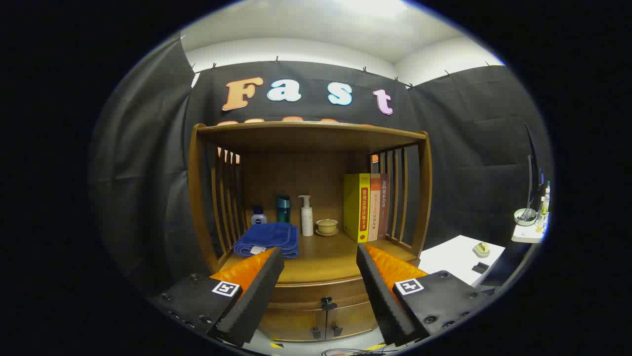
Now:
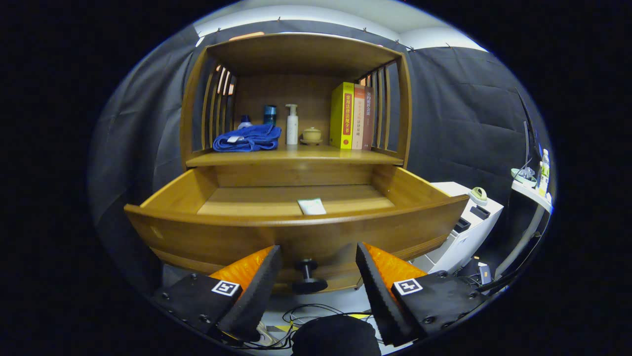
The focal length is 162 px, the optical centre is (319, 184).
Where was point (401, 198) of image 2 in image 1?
hidden
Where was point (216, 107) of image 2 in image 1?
[226, 201]
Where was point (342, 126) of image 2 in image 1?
[359, 222]
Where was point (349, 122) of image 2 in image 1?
[365, 218]
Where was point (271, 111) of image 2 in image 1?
[284, 205]
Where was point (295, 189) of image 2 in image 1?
hidden
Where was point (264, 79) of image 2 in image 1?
[272, 161]
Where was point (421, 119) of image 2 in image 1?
hidden
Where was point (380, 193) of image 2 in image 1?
hidden
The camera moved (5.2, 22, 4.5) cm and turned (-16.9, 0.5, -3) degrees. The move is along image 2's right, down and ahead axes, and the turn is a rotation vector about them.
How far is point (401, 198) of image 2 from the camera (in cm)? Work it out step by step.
In image 1: hidden, so can't triangulate
Estimated depth ≈ 36.6 cm
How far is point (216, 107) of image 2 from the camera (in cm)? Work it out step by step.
In image 1: (226, 201)
Lens distortion: too large to triangulate
Estimated depth ≈ 39.7 cm
